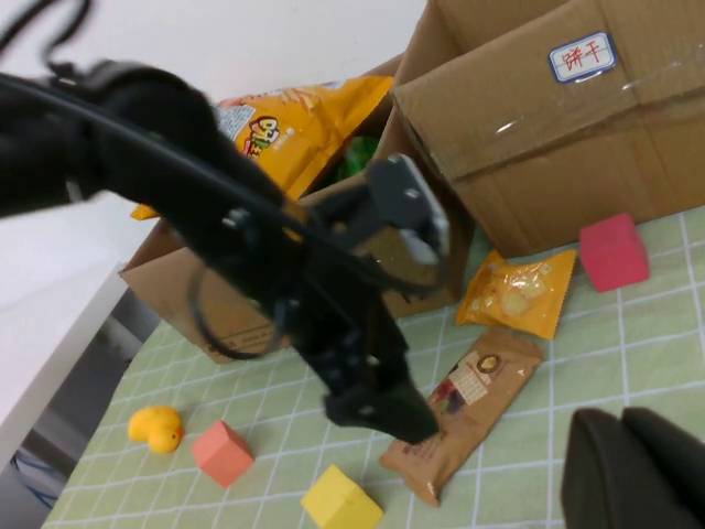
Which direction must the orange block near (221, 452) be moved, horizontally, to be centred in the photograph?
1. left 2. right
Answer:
2. right
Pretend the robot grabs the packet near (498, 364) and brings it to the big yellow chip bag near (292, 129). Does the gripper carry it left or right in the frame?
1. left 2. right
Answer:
1. left
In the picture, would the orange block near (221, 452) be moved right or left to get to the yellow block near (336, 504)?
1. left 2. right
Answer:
2. right
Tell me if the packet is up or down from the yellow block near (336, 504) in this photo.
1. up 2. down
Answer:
1. up
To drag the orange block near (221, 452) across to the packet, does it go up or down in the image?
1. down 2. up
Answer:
2. up
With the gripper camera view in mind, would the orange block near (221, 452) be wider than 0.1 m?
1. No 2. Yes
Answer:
1. No
